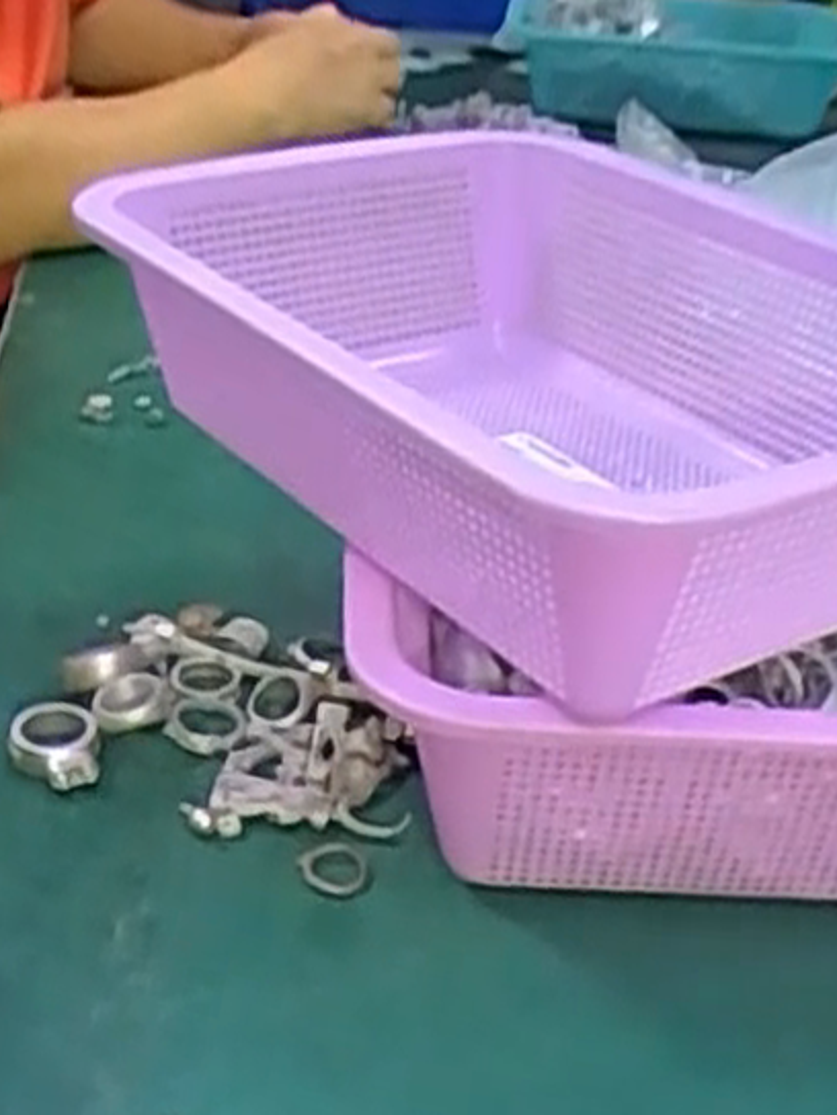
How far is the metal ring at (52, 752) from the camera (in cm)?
47.2
